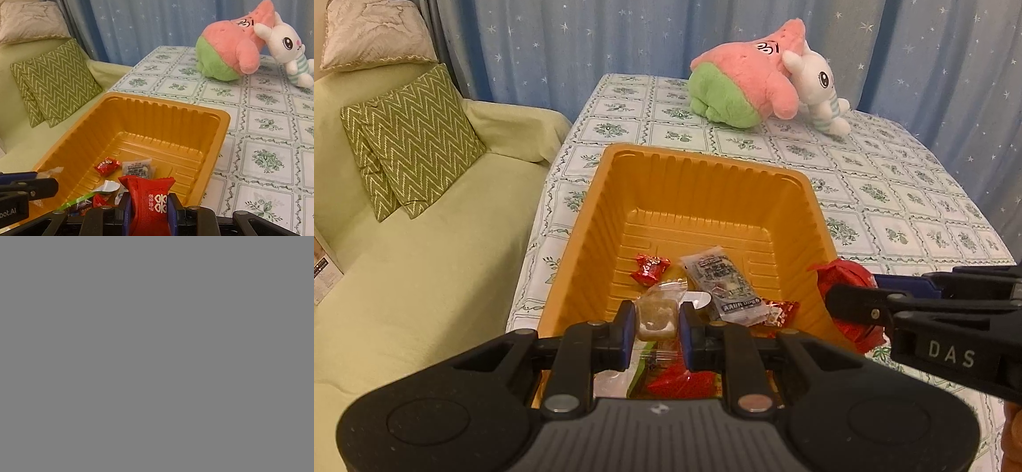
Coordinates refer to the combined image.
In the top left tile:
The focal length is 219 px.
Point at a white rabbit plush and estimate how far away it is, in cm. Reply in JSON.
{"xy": [288, 55], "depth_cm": 38.5}
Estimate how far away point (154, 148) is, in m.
0.356
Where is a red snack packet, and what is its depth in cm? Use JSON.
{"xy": [150, 207], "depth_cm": 13.3}
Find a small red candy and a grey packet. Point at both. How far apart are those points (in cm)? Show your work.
Small red candy: pixel (108, 166), depth ≈ 31.9 cm
Grey packet: pixel (137, 169), depth ≈ 29.6 cm
Offset in the image plane ≈ 4.5 cm
Depth offset = 31.9 - 29.6 = 2.3 cm
Straight-line distance = √(offset in the image plane² + depth offset²) = √(4.5² + 2.3²) = 5.1 cm
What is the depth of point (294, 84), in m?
0.432
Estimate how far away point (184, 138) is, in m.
0.340
